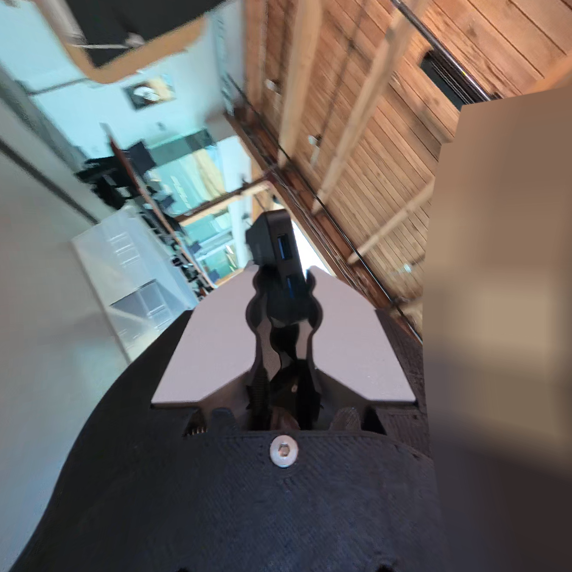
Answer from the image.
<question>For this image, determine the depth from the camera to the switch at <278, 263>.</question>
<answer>roughly 12 centimetres</answer>
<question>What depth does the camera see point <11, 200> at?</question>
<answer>roughly 29 centimetres</answer>
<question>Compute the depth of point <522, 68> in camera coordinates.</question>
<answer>roughly 172 centimetres</answer>
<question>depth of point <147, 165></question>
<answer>roughly 290 centimetres</answer>
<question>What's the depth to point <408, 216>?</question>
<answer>roughly 320 centimetres</answer>
